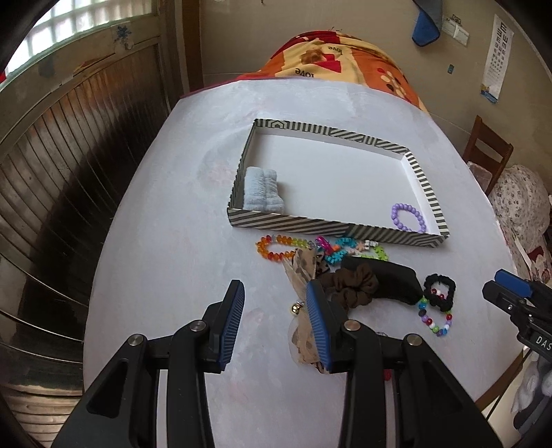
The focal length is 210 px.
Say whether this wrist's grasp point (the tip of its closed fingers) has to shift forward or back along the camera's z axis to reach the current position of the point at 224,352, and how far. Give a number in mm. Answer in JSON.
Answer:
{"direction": "back", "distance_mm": 60}

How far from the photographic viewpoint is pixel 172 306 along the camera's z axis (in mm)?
206

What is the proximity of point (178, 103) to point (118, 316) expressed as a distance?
49.1 cm

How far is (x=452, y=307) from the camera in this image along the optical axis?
21.9cm

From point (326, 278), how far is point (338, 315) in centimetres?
12.7

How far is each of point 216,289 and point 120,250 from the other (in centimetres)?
15.0

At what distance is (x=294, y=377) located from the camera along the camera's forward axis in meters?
0.18

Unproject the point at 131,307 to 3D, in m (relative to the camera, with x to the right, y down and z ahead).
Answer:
(-0.170, 0.091, 0.196)

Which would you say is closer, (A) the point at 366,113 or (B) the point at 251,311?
(B) the point at 251,311

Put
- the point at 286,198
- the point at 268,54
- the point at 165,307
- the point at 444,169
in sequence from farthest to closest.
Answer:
the point at 268,54 → the point at 444,169 → the point at 286,198 → the point at 165,307

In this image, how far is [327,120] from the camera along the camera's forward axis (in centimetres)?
40.0

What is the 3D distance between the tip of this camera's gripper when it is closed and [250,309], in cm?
10.0

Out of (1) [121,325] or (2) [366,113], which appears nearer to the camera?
(1) [121,325]

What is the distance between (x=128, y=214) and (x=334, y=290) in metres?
0.30

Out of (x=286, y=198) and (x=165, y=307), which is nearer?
(x=165, y=307)

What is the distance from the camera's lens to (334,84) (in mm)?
426

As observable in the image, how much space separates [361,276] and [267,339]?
11.3 cm

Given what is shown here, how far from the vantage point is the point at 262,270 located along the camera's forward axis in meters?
0.24

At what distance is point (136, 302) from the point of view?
0.657 feet

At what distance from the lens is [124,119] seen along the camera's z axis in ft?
1.17

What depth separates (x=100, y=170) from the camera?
316 millimetres

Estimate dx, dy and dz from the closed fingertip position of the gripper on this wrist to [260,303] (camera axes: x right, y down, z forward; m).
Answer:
(-0.016, 0.043, 0.088)

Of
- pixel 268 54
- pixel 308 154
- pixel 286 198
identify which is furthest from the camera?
pixel 268 54

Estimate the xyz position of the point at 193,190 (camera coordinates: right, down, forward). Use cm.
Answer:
(-12.3, -6.0, 29.6)

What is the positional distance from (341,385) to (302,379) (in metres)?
0.04

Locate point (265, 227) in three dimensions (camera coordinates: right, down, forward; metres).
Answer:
(-0.013, -0.004, 0.262)

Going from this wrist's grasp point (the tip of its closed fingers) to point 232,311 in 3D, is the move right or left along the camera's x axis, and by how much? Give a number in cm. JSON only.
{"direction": "left", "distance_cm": 2.0}
